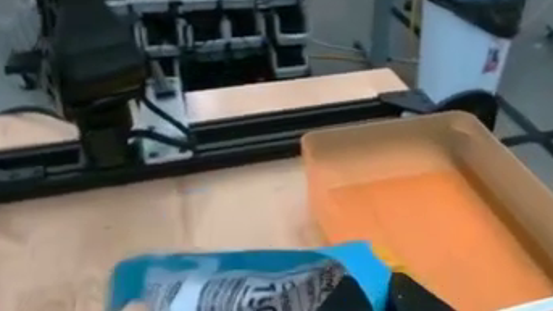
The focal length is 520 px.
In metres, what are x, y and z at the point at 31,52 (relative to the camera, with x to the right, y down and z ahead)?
(-1.168, -0.487, 2.657)

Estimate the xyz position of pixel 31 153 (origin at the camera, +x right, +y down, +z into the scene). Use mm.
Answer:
(-256, 0, 573)

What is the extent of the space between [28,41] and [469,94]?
253.2 cm

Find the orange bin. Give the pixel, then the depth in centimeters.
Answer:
(450,226), 48.5 centimeters

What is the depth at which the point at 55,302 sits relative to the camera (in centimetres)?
43.3

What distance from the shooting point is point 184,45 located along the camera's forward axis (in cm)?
213.0

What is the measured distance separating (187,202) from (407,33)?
101.04 inches

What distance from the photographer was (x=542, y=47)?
2.932 metres

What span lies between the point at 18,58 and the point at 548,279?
270.8 centimetres

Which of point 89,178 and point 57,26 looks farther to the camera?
point 89,178

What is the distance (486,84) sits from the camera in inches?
84.42

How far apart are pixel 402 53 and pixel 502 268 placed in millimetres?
2435

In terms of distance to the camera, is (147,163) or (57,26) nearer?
(57,26)

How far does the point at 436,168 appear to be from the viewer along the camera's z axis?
1.819 ft

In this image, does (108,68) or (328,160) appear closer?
(108,68)

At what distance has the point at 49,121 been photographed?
26.05 inches

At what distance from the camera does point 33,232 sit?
50.6 cm

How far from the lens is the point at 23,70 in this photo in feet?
8.431
